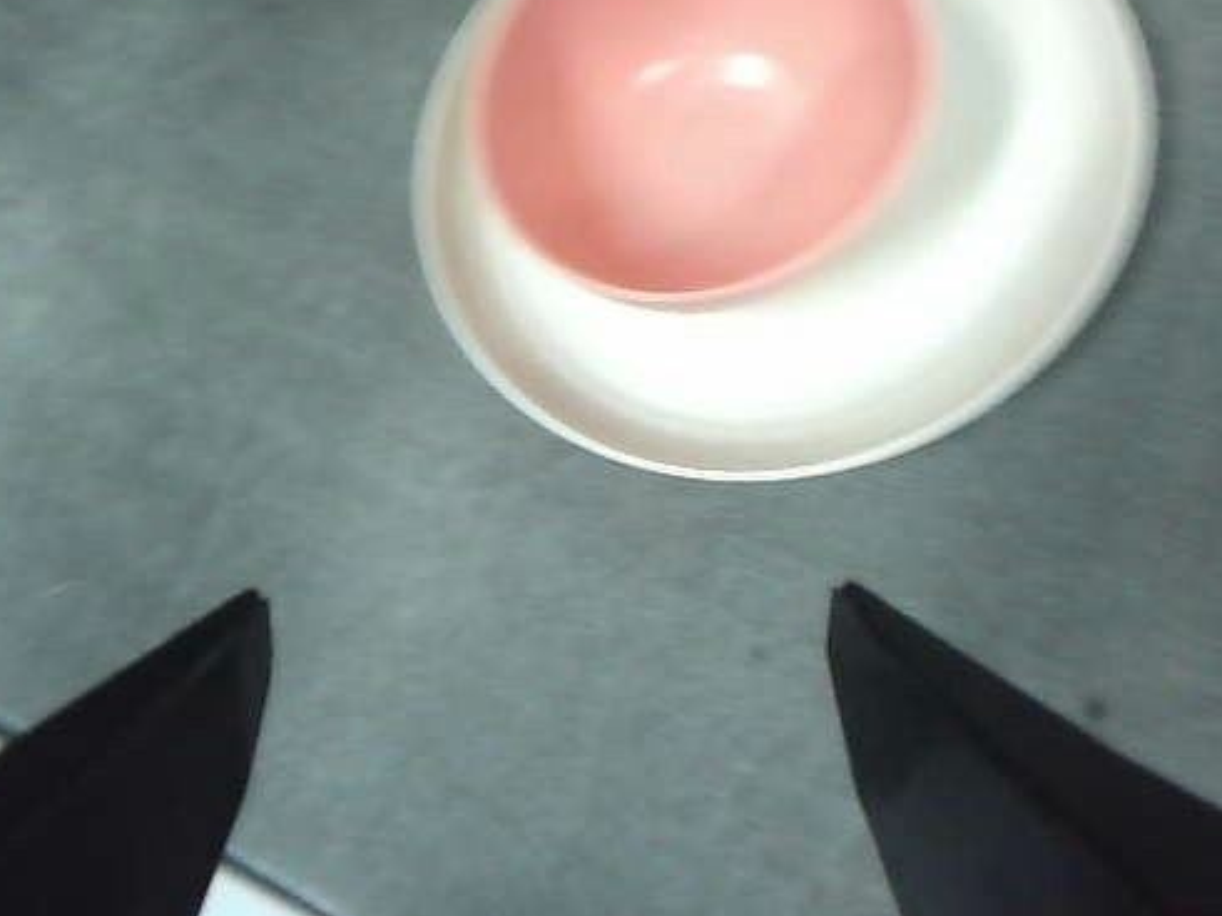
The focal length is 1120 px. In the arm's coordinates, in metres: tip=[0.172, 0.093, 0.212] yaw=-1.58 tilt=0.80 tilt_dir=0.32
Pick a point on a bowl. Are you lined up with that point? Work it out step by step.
Bowl: pixel (700, 90)
Spot straight below the gripper: (773, 730)
Offset right in the picture ≈ -0.010 m
Offset up in the picture ≈ 0.191 m
Picture right, in the arm's axes = (cos(yaw), sin(yaw)) = (cos(-1.58), sin(-1.58)) = (-0.009, -1.000)
Picture up, in the arm's axes = (-sin(yaw), cos(yaw)) = (1.000, -0.009)
Move = offset right × picture right + offset up × picture up = -0.010 × (-0.009, -1.000) + 0.191 × (1.000, -0.009) = (0.191, 0.008) m
Goal = tip + move = (0.172, 0.093) + (0.191, 0.008) = (0.363, 0.101) m
Length of the move = √(0.191² + 0.008²) = 0.191 m
Lined up (within 0.02 m)? 0.191 ≥ 0.02, so no
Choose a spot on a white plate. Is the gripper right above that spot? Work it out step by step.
White plate: pixel (882, 347)
Spot straight below the gripper: (773, 730)
Offset right in the picture ≈ 0.037 m
Offset up in the picture ≈ 0.100 m
Picture right, in the arm's axes = (cos(yaw), sin(yaw)) = (cos(-1.58), sin(-1.58)) = (-0.009, -1.000)
Picture up, in the arm's axes = (-sin(yaw), cos(yaw)) = (1.000, -0.009)
Move = offset right × picture right + offset up × picture up = 0.037 × (-0.009, -1.000) + 0.100 × (1.000, -0.009) = (0.100, -0.038) m
Goal = tip + move = (0.172, 0.093) + (0.100, -0.038) = (0.272, 0.055) m
Length of the move = √(0.100² + (-0.038)²) = 0.107 m
Lined up (within 0.02 m)? 0.107 ≥ 0.02, so no
